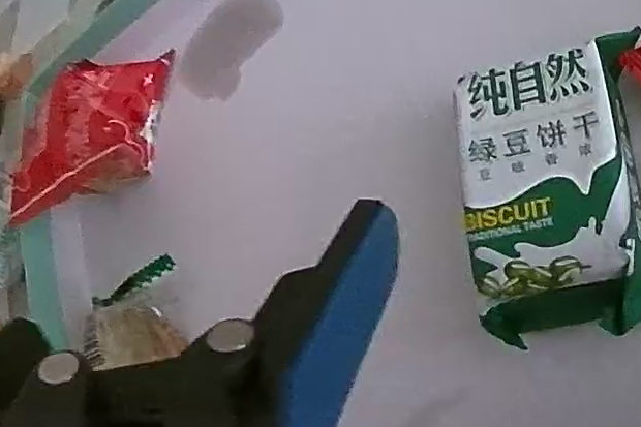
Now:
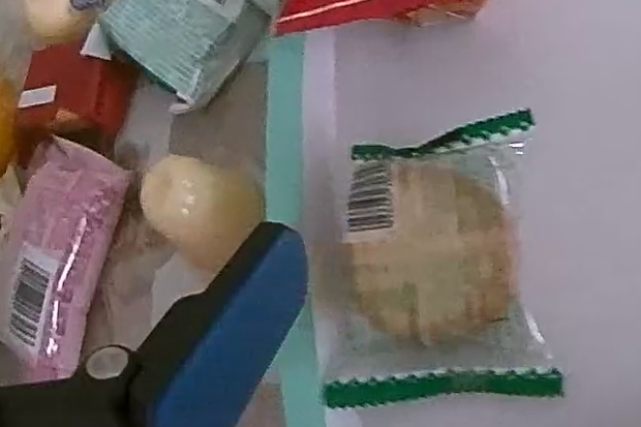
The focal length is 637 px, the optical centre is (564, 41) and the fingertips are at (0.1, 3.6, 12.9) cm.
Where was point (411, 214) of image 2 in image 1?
[110, 352]
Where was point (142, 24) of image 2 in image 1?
out of view
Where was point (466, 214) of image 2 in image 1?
[139, 347]
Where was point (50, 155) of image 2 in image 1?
out of view
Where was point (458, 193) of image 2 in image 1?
[132, 331]
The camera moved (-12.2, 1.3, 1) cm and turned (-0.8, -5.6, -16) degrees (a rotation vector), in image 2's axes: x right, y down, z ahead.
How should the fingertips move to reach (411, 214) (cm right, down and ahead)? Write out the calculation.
In image 1: (110, 352)
Lens distortion: too large to triangulate
Depth by eye ~ 16.5 cm
Right of the camera ~ -4.2 cm
Down from the camera ~ 4.7 cm
Offset = (right, down, depth) - fingertips = (-4.2, 4.7, 16.5) - (0.1, 3.6, 12.9) = (-4.3, 1.1, 3.6) cm
Would closing now pinch that exact spot? no
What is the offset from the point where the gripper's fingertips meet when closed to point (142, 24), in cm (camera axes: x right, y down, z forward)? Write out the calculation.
In image 1: out of view, so can't triangulate
Depth by eye ~ 21.2 cm
Right of the camera ~ -16.8 cm
Down from the camera ~ -0.7 cm
Offset = (right, down, depth) - fingertips = (-16.8, -0.7, 21.2) - (0.1, 3.6, 12.9) = (-16.9, -4.3, 8.3) cm
Would closing now pinch that exact spot? no
